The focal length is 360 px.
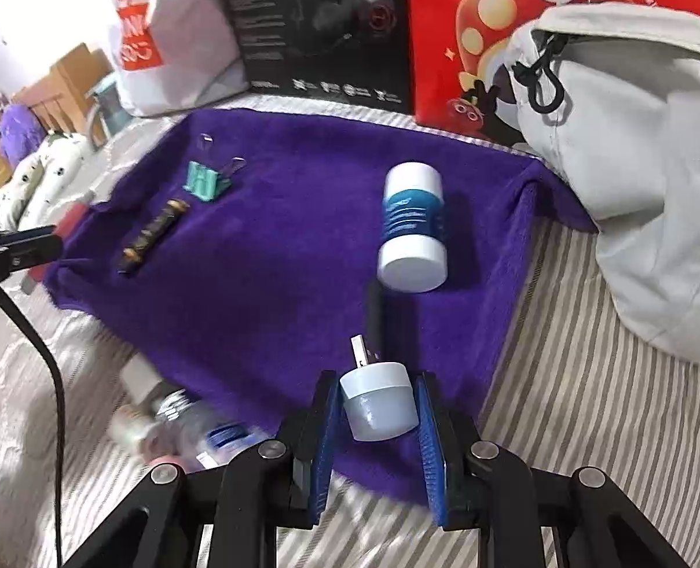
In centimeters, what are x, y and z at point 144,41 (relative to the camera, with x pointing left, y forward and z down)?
(23.4, 27.7, -26.7)

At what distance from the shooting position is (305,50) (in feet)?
0.976

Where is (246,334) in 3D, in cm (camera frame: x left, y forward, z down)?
(6.2, 20.7, 3.0)

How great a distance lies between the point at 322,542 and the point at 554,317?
179 mm

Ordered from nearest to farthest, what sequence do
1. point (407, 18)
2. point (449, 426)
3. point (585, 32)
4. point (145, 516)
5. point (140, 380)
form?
point (145, 516) < point (449, 426) < point (585, 32) < point (140, 380) < point (407, 18)

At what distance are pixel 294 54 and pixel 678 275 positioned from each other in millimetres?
371

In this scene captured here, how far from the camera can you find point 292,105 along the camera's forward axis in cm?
35.1

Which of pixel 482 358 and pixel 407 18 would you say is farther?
pixel 407 18

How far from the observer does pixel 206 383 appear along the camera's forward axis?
0.158 meters

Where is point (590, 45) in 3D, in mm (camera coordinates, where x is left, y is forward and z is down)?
(-111, 111, -116)

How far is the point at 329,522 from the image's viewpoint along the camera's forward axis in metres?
0.148

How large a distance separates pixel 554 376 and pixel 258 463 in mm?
165

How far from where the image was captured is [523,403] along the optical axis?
164mm

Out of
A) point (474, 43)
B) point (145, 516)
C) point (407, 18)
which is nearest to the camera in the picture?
point (145, 516)

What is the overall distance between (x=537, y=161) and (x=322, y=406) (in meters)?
0.196

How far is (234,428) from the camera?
15.8 cm

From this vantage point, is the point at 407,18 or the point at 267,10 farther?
the point at 267,10

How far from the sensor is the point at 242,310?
21.6 centimetres

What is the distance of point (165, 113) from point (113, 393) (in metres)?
0.391

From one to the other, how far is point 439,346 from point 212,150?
27.4 centimetres

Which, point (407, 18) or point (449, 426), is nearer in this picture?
point (449, 426)

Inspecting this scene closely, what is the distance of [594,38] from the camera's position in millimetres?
106

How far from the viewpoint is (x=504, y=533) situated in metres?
0.047
